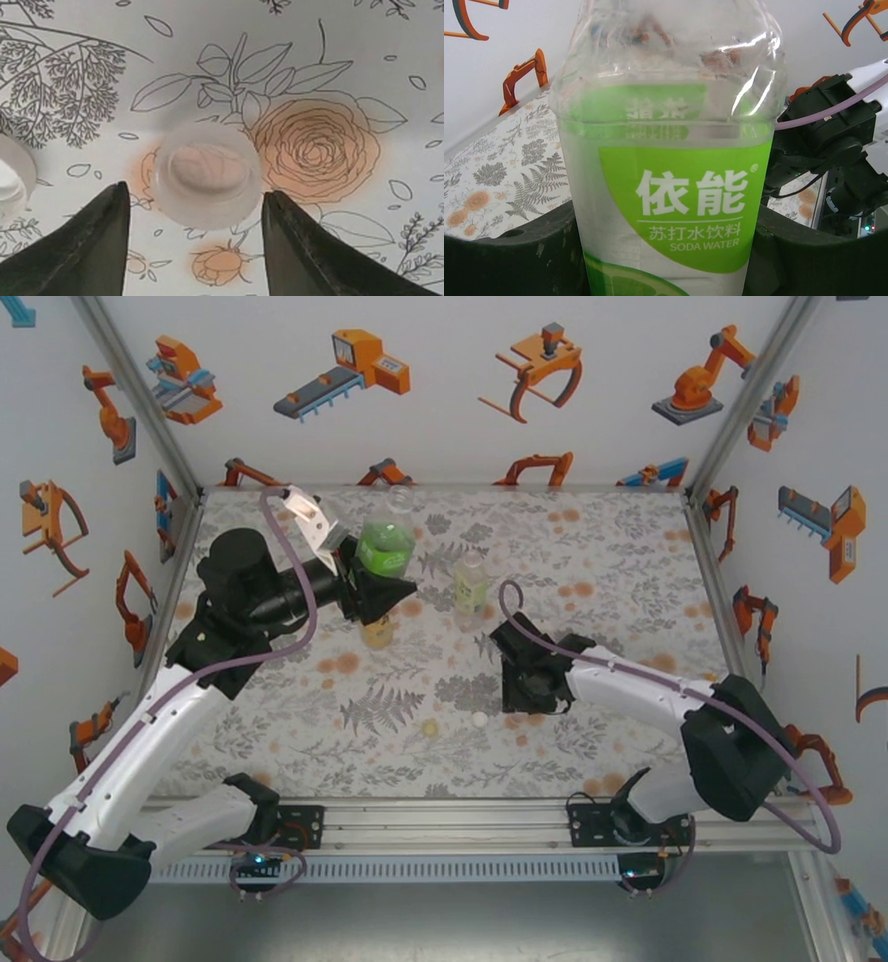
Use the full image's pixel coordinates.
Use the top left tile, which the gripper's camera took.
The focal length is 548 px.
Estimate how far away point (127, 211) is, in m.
0.138
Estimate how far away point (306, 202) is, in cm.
17.5
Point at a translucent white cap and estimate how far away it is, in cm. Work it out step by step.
Pixel: (209, 174)
Edge pixels: (154, 176), (259, 176)
Span in pixels = 259 - 154 = 105 px
Real span ~ 3.3 cm
Depth = focal length * real span / span in pixels = 548 * 3.3 / 105 = 17.2 cm
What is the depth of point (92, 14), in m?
0.149
